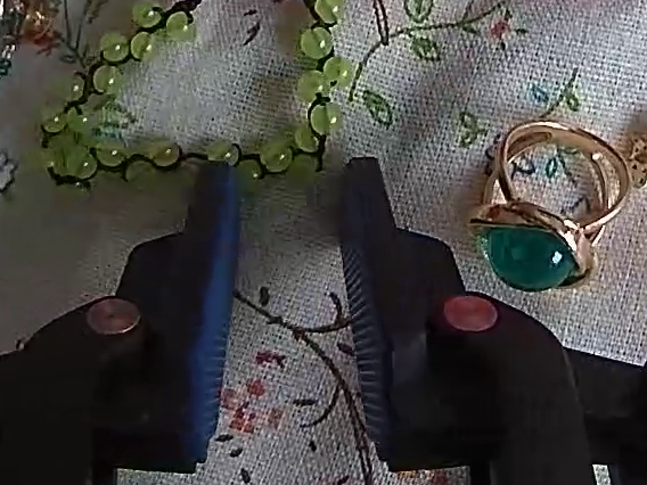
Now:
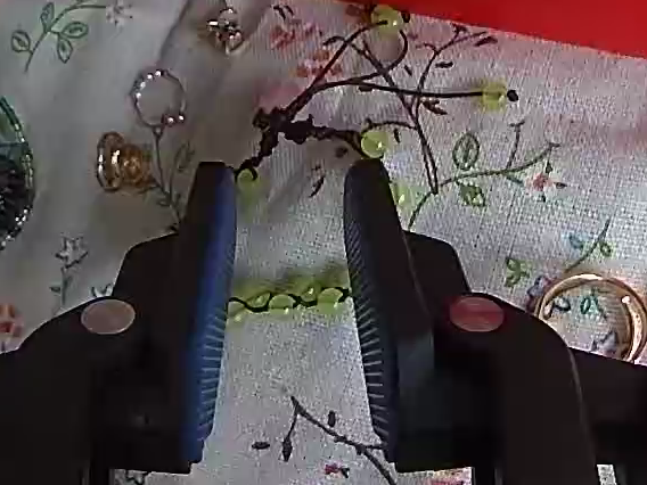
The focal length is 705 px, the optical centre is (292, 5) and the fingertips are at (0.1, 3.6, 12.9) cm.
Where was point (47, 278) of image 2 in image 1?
out of view
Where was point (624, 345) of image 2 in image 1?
[597, 213]
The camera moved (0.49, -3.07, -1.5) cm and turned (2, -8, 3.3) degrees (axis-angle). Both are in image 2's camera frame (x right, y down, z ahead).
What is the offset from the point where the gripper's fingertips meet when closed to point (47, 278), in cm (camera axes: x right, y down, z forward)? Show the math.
In image 1: out of view, so can't triangulate
Estimated depth ≈ 17.0 cm
Right of the camera ≈ -6.5 cm
Down from the camera ≈ 7.3 cm
From the fingertips = (right, down, depth) - fingertips = (-6.5, 7.3, 17.0) - (0.1, 3.6, 12.9) = (-6.6, 3.7, 4.1) cm
Is that point where the fingertips would close? no
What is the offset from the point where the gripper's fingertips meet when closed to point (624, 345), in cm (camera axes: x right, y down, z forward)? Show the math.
In image 1: (597, 213)
Lens distortion: too large to triangulate
Estimated depth ≈ 11.5 cm
Right of the camera ≈ 6.5 cm
Down from the camera ≈ 6.7 cm
From the fingertips = (right, down, depth) - fingertips = (6.5, 6.7, 11.5) - (0.1, 3.6, 12.9) = (6.4, 3.1, -1.4) cm
Is that point where the fingertips would close? no
